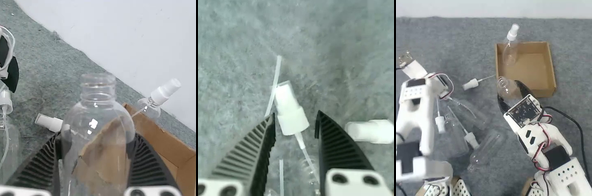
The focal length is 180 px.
Camera distance of pixel (93, 47) (metres)?
Answer: 0.504 meters
How far is pixel (38, 74) from pixel (93, 47) (metres)?
Answer: 0.183 meters
distance camera pixel (115, 28)
Measure in metres.
Answer: 0.453 meters
What is the direct line distance between pixel (147, 11) and pixel (85, 50) (metres)?
Answer: 0.193 meters
dist pixel (115, 28) to pixel (123, 47) (metres)?
Answer: 0.051 meters
Which one is less deep in the scene, pixel (147, 11) or pixel (85, 50)?
Answer: pixel (147, 11)
